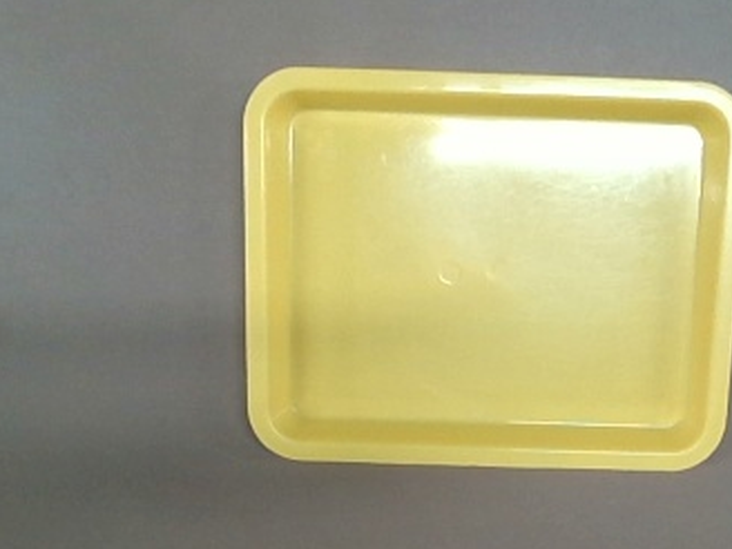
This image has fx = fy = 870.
Question: From the camera's point of view, is pixel 248,436 more than 43 cm away? (yes/no)
Answer: yes

Question: Estimate depth: pixel 355,16. Give it in cm. Tell me briefly.
Answer: Pixel 355,16 has a depth from the camera of 60.6 cm.

Question: Pixel 427,253 is less than 100 cm from camera, true? (yes/no)
Answer: yes

Question: What depth does the camera see pixel 579,463 at, in cm? Tell me briefly.
Answer: Pixel 579,463 sits 58.0 cm from the camera.

